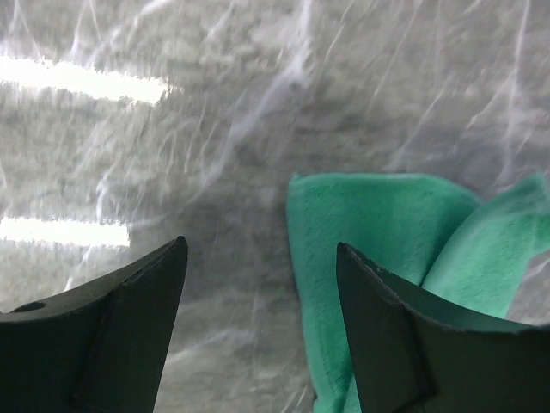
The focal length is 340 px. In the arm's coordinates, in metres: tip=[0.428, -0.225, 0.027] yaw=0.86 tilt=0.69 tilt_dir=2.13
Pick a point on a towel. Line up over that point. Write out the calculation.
Towel: pixel (404, 218)
Going straight down, the gripper lands at: (255, 240)
Gap right in the image ~ 0.071 m
Gap up in the image ~ 0.010 m
Image right, in the arm's axes = (cos(yaw), sin(yaw)) = (cos(0.86), sin(0.86)) = (0.652, 0.758)
Image up, in the arm's axes = (-sin(yaw), cos(yaw)) = (-0.758, 0.652)
Move = gap right * image right + gap up * image up = 0.071 * (0.652, 0.758) + 0.010 * (-0.758, 0.652) = (0.039, 0.060) m
Target = tip + move = (0.428, -0.225) + (0.039, 0.060) = (0.467, -0.165) m
Distance to move = sqrt(0.039**2 + 0.060**2) = 0.072 m
Lined up before moving (within 0.02 m)? 0.072 >= 0.02, so no
